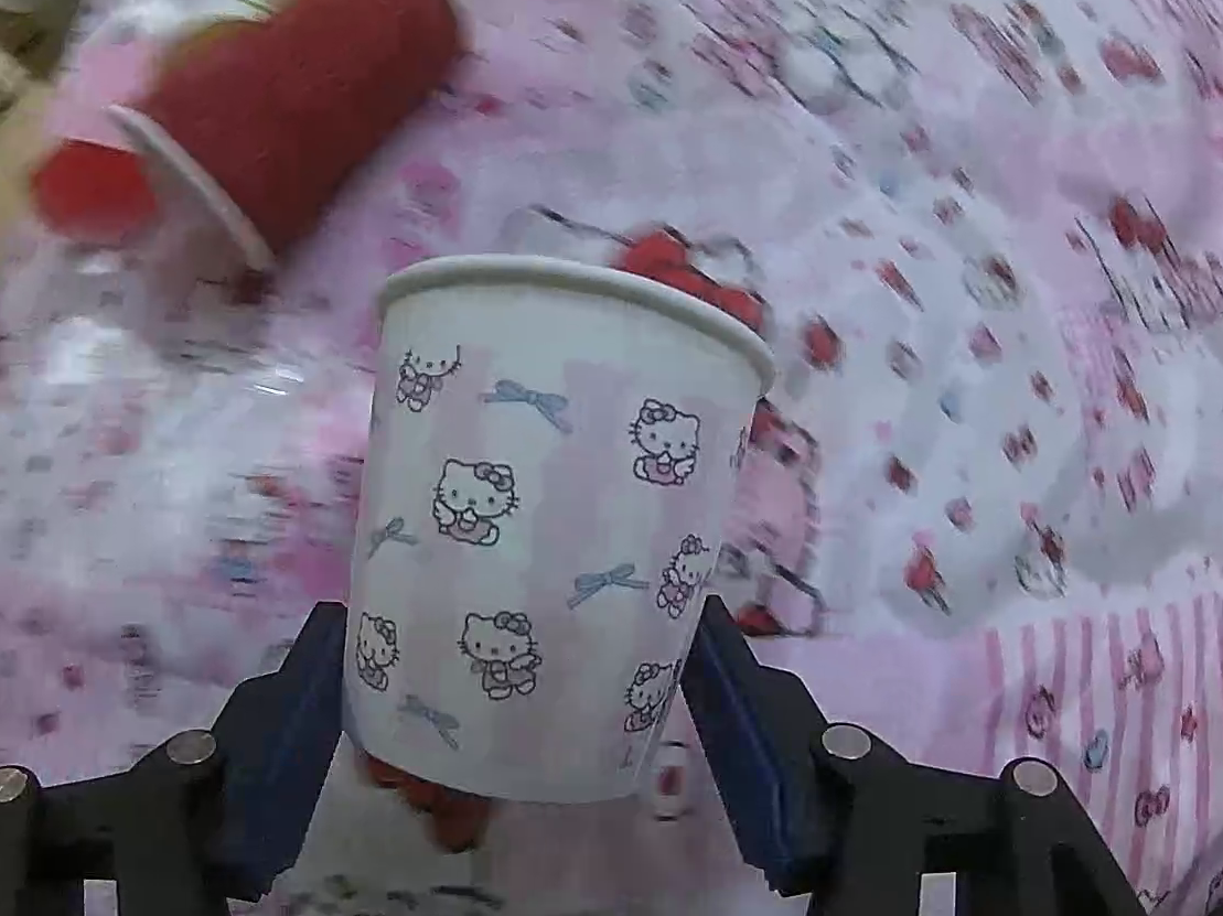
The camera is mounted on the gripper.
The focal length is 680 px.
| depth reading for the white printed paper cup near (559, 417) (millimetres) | 80 |
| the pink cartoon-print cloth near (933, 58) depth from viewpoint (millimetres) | 191 |
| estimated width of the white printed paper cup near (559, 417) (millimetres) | 51 |
